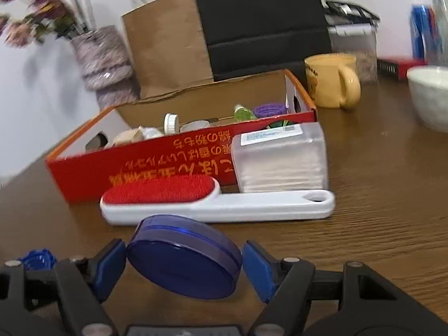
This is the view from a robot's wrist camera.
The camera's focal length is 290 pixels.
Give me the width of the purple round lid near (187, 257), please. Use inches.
About 2 inches.
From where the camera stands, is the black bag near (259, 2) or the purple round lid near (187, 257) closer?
The purple round lid.
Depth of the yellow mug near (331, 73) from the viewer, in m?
About 0.40 meters.
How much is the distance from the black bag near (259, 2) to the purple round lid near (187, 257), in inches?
About 21 inches.
